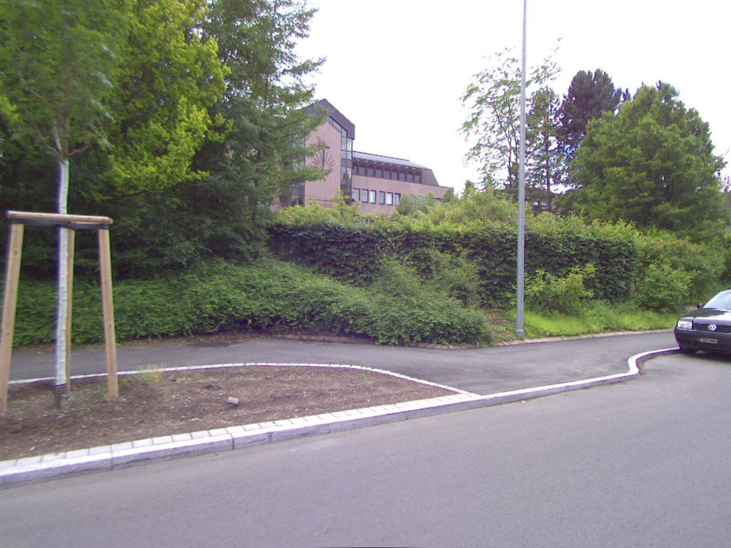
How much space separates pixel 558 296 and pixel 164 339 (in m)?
8.93

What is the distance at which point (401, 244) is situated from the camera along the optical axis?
11.6 meters

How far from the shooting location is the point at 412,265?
11.8 meters

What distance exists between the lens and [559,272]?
1200 centimetres

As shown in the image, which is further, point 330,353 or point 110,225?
point 110,225

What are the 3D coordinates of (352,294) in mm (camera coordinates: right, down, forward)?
(-284, 427, 9570)

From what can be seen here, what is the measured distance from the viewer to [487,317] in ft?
34.8

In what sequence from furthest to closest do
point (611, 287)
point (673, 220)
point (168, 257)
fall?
point (673, 220)
point (611, 287)
point (168, 257)

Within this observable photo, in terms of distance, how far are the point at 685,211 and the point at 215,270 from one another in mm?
24002

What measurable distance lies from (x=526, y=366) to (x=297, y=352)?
3598 mm

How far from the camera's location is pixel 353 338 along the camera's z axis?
8916mm

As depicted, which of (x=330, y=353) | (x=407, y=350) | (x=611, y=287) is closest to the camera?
(x=330, y=353)

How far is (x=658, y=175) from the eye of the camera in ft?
77.6

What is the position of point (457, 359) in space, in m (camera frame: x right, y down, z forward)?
(1.48, 1.32, 7.22)

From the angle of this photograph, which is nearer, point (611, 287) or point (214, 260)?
point (214, 260)

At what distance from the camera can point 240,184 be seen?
10157 millimetres

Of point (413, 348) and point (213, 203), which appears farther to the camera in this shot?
point (213, 203)

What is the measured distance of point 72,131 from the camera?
14.0 feet

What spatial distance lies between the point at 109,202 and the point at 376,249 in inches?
238

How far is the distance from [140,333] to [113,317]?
0.53 metres

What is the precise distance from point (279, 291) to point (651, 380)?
6.91m

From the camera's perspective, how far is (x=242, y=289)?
9648 millimetres

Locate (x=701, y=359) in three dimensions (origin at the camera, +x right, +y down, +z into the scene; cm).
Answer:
(624, 154, 824)
